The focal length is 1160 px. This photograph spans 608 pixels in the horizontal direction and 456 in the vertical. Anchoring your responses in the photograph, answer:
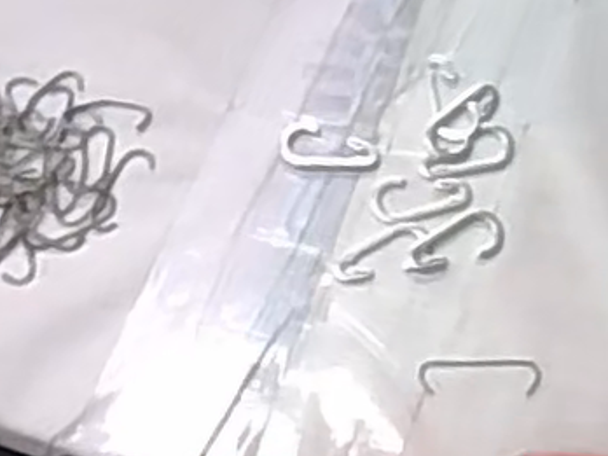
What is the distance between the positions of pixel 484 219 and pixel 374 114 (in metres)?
0.06

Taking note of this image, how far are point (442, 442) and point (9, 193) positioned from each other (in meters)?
0.18

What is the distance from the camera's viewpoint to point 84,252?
42.9 cm

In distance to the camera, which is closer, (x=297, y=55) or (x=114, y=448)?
(x=114, y=448)

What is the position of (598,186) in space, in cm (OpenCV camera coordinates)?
(11.0, -1.6, 42.5)

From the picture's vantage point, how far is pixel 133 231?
43.0cm

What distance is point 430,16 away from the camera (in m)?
0.45

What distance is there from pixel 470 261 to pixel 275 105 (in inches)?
3.75

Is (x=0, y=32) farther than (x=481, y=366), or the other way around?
(x=0, y=32)

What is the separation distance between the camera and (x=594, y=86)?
1.446 feet

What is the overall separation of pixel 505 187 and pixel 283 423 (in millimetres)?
118

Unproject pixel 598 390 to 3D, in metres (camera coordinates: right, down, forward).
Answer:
(0.102, 0.057, 0.399)

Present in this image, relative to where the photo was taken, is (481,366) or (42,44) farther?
(42,44)

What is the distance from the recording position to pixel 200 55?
1.489 ft

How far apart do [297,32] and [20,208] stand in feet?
0.41

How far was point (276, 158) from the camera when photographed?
17.10 inches

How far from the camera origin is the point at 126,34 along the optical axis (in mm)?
458

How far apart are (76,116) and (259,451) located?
0.14 m

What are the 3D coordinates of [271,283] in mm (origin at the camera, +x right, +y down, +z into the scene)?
(-11, 20, 421)

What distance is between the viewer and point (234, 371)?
414 millimetres

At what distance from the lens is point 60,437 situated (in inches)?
16.18
